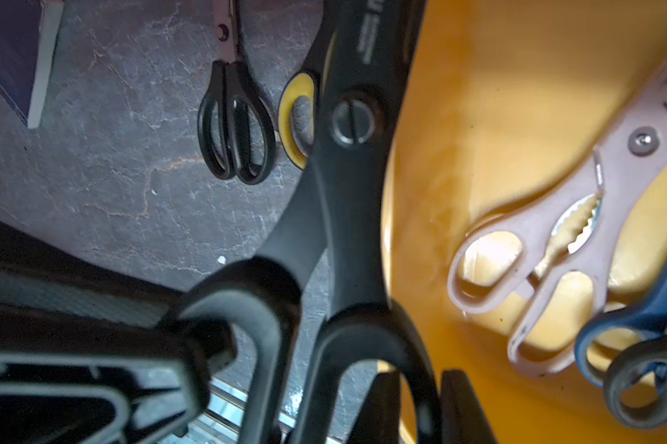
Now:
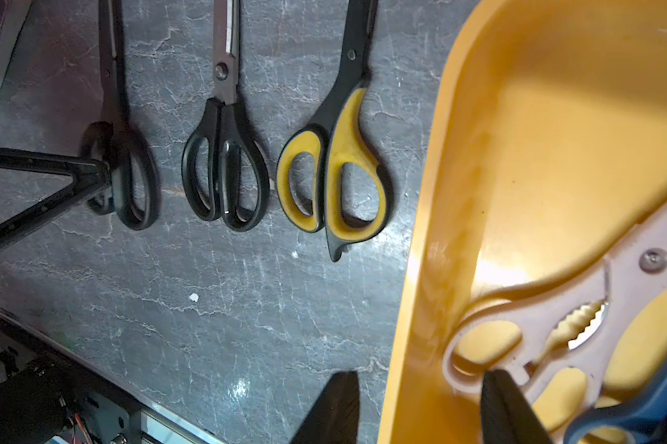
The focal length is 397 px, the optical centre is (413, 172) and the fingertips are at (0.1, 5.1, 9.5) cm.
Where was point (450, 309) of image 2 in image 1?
[449, 230]
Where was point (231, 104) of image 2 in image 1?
[233, 62]
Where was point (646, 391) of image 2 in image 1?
[654, 287]
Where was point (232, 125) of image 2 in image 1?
[236, 83]
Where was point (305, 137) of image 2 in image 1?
[299, 81]
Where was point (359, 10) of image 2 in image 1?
out of view
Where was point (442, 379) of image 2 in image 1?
[450, 303]
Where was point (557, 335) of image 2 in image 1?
[557, 242]
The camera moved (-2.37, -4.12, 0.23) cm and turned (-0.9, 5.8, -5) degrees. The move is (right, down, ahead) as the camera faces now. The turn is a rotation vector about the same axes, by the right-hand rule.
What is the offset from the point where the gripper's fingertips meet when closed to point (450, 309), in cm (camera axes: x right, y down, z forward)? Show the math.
In image 1: (449, 230)
Lens distortion: small
With the camera's turn undone = (449, 230) rotated by (0.9, -5.8, 5) degrees = (404, 225)
Parallax in y = 225 − 309 = -84 px
Pixels from centre = 225 − 172 = 53 px
Depth = (focal length × move down − pixels from centre × move ahead) ÷ parallax = (397 × (-4.12) − 53 × 0.23) ÷ (-84) = (-1635.64 − 12.19) ÷ (-84) = -1647.83 ÷ (-84) = 19.6 cm
Right of the camera ≈ 1.8 cm
Down from the camera ≈ 6.3 cm
Offset = (right, down, depth) − fingertips = (1.8, 6.3, 19.6) − (0.1, 5.1, 9.5) = (1.7, 1.2, 10.1) cm
Would closing now pinch that exact spot? no
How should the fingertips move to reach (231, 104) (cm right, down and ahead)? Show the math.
In image 1: (233, 62)
Lens distortion: small
With the camera's turn undone = (233, 62) rotated by (0.9, -5.8, 5) degrees = (192, 31)
Parallax in y = 31 − 104 = -73 px
Pixels from centre = 31 − 172 = -141 px
Depth = (focal length × move down − pixels from centre × move ahead) ÷ parallax = (397 × (-4.12) − (-141) × 0.23) ÷ (-73) = (-1635.64 − (-32.43)) ÷ (-73) = -1603.21 ÷ (-73) = 22.0 cm
Right of the camera ≈ -10.2 cm
Down from the camera ≈ -3.6 cm
Offset = (right, down, depth) − fingertips = (-10.2, -3.6, 22.0) − (0.1, 5.1, 9.5) = (-10.3, -8.7, 12.5) cm
Would closing now pinch that exact spot? no
